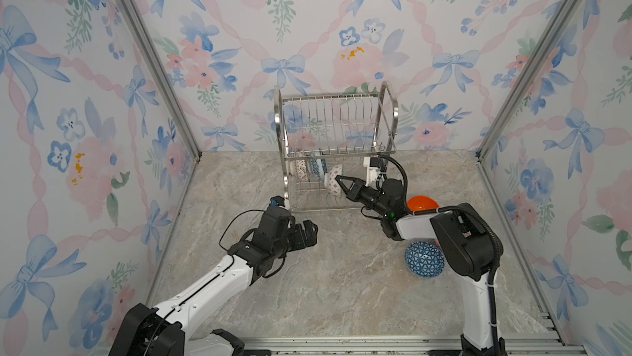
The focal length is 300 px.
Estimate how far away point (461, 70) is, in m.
0.98
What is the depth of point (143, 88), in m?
0.92
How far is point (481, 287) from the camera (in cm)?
58.8
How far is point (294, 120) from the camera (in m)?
1.14
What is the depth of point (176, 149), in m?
1.13
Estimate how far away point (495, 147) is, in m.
1.17
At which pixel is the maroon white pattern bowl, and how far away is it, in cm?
(300, 166), 100.3 cm
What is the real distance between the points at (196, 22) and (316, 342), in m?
0.97
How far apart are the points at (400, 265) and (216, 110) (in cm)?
84.0
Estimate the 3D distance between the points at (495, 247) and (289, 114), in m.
0.82
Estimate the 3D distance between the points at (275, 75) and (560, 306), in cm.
111.3
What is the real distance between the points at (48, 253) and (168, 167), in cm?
53.4
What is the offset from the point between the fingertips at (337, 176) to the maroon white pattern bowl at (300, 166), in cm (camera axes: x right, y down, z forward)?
-12.1, -3.6, 5.8
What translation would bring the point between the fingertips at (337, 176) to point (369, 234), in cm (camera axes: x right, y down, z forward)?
10.8, 19.2, 5.0
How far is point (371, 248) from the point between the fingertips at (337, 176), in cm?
25.6
